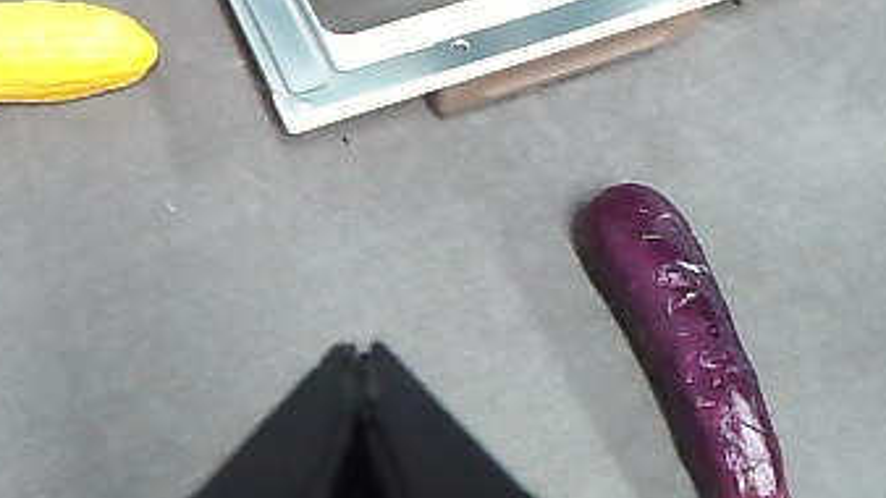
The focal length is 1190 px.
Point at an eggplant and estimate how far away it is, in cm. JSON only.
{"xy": [638, 247], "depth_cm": 47.7}
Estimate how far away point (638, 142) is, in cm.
54.8
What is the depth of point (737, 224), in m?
0.525
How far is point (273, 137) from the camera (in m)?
0.544
